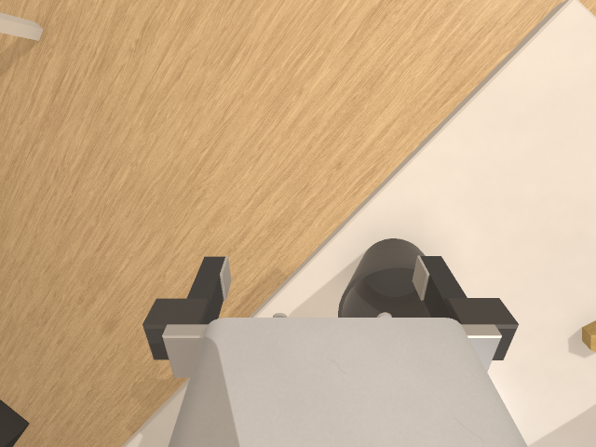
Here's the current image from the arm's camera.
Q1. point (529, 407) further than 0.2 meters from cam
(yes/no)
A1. Yes.

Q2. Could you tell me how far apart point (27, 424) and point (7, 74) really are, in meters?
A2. About 1.76 meters.

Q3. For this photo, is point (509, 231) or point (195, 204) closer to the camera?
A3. Point (509, 231).

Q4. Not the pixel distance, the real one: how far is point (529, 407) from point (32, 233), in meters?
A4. About 1.72 meters.

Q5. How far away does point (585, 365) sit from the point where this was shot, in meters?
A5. About 0.32 meters.

